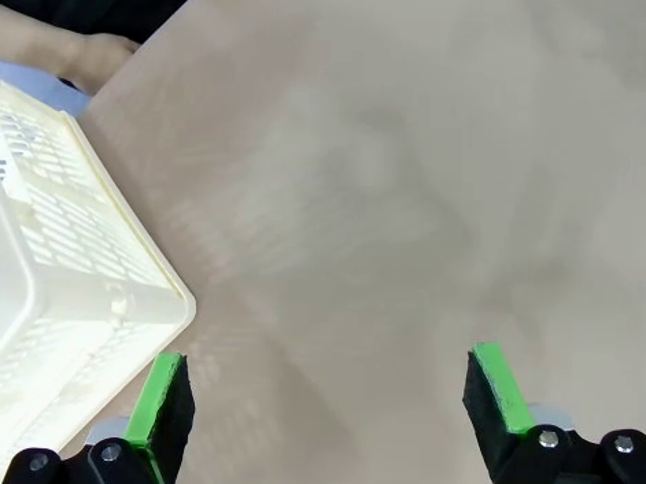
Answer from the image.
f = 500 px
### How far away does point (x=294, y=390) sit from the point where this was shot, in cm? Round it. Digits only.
34

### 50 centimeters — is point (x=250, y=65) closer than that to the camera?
yes

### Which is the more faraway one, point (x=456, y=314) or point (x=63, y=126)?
point (x=63, y=126)

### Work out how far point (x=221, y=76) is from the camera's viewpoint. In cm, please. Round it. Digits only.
40

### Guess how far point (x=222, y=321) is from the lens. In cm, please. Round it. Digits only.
36

